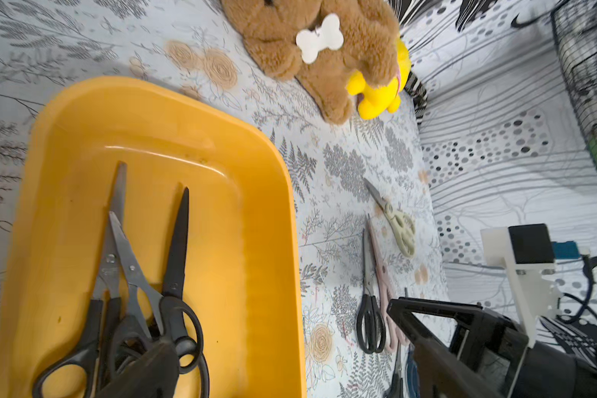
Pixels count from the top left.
The distance from the fingertips to the shallow orange-yellow plastic storage box located at (110, 120) is 0.18 m.
The distance from the fingertips to the black scissors located at (371, 342) is 0.33 m.
